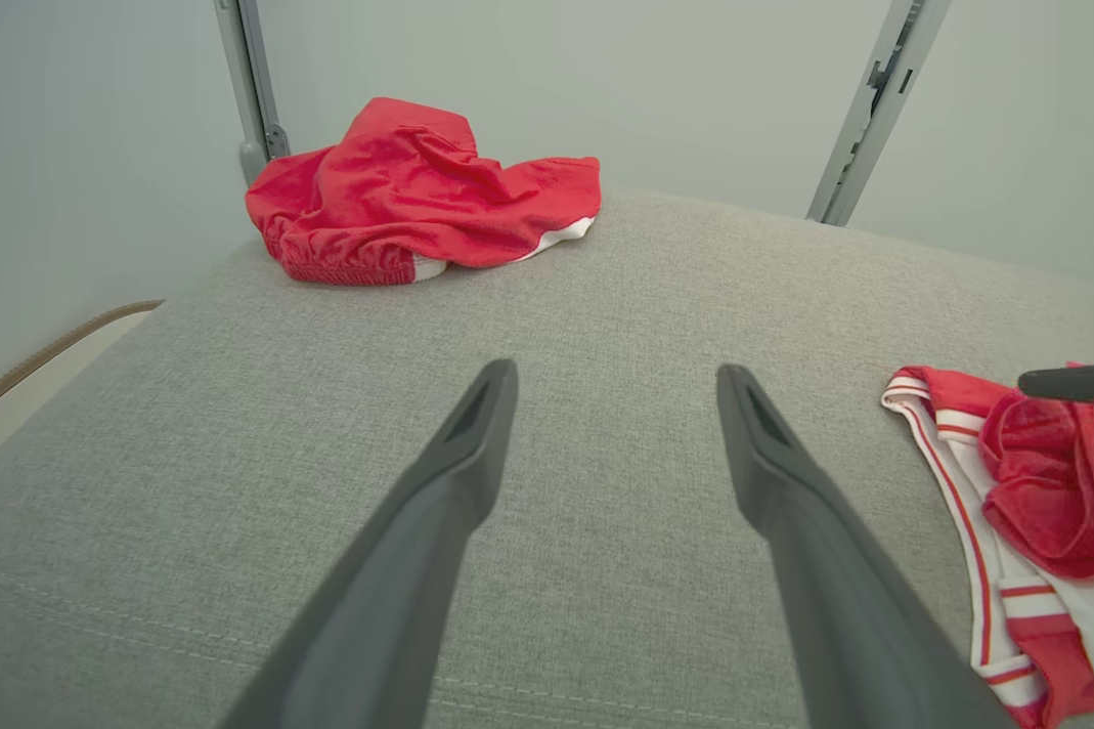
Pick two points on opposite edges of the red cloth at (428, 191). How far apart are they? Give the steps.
Physical span ≈ 26.8 cm
Edges: (249, 191), (599, 191)
Span in the image = 599 - 249 = 350 px
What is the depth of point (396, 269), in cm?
30.7
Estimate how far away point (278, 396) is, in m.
0.244
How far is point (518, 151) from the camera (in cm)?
87.3
